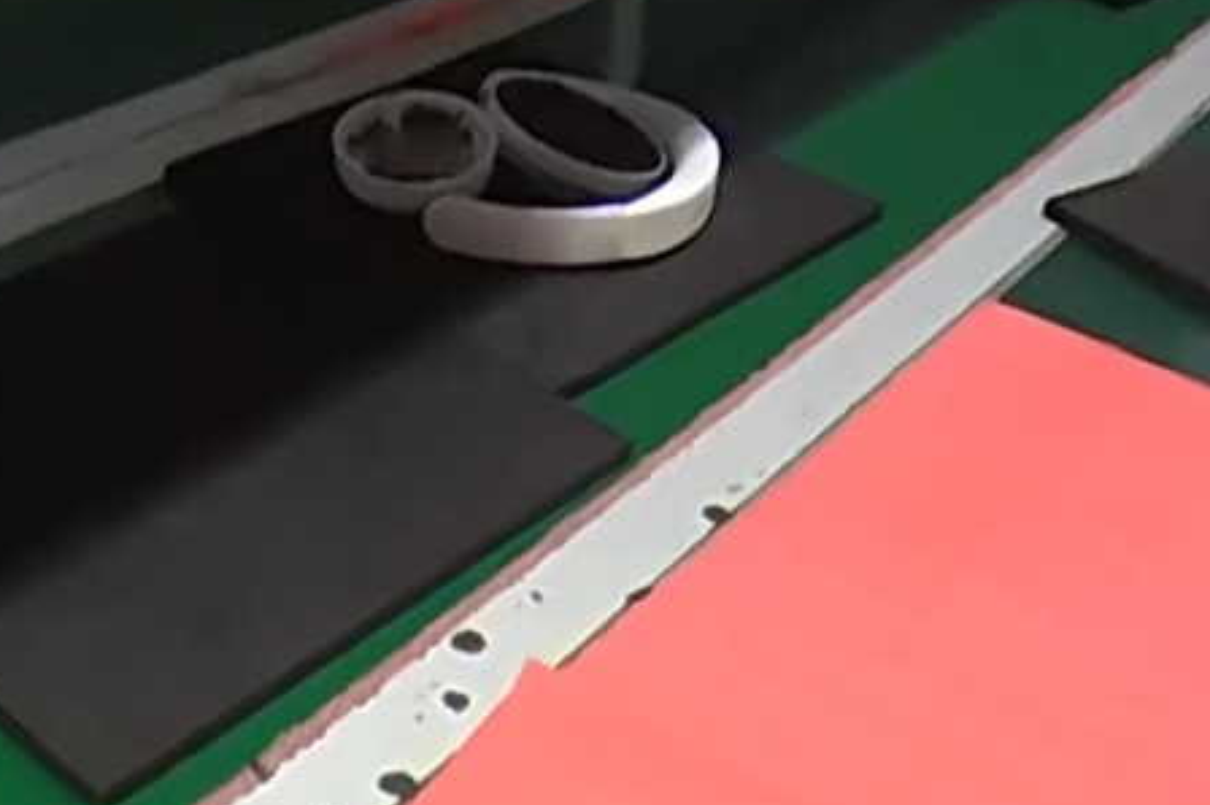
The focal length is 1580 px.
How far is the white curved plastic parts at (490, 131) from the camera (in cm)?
76.6
